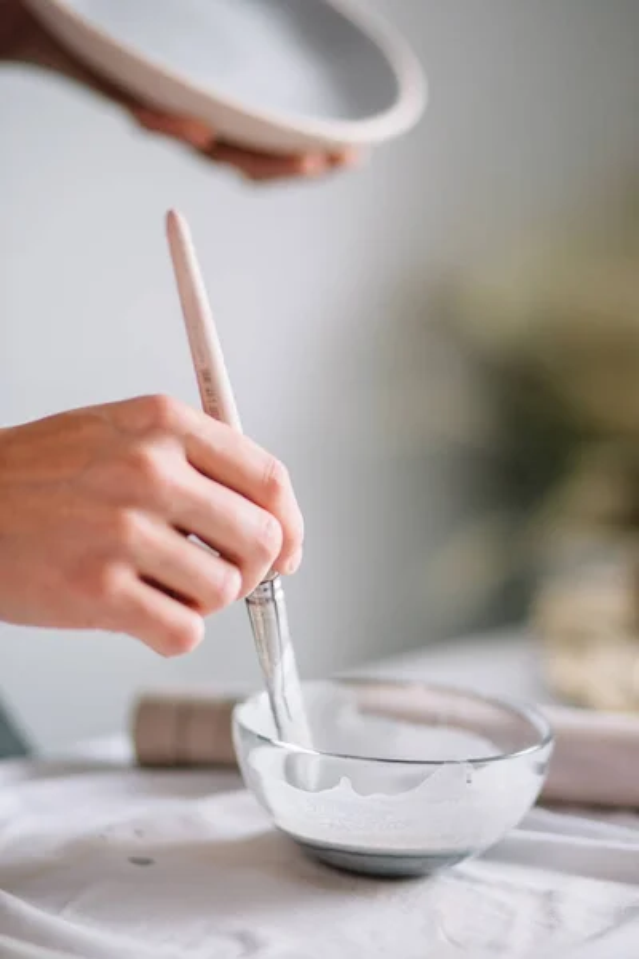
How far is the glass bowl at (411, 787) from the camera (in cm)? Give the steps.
Edges: (232, 739), (548, 767)
True size ≈ 10.8 cm
Size in pixels = √((548 − 232)² + (767 − 739)²) = 317 px
Focal length ≈ 1920 px
Depth = focal length × true size / size in pixels = 1920 × 10.8 / 317 = 65.4 cm
